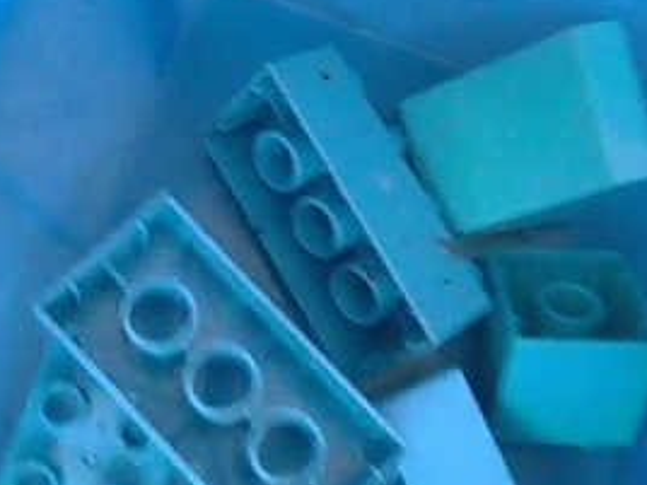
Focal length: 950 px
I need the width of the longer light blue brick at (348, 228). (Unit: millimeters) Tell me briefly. Around 35 millimetres, I'd say.
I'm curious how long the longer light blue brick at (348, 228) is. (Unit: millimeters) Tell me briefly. 63 millimetres, roughly.
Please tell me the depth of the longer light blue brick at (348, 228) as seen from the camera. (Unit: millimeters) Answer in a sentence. The depth is 188 millimetres.
